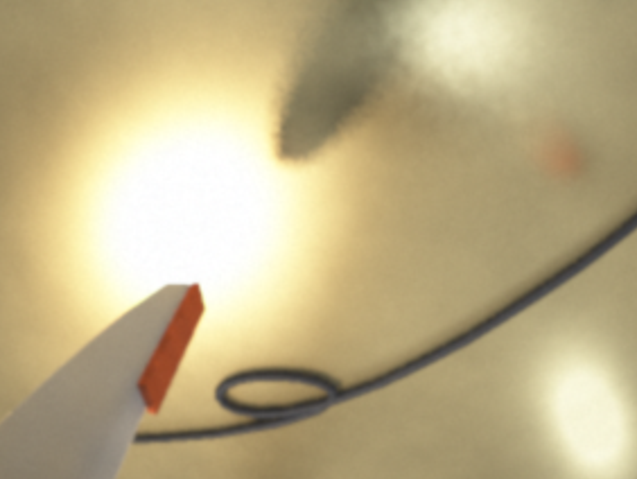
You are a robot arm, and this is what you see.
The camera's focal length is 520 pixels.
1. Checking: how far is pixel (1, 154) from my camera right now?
15.0 cm.
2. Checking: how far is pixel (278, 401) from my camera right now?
18.3 cm.
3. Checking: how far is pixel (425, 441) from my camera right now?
18.6 cm.
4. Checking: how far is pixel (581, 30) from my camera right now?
10.9 cm.
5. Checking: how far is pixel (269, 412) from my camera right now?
18.2 cm.
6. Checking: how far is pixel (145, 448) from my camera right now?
21.3 cm.
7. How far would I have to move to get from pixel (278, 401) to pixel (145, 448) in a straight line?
7.9 cm.
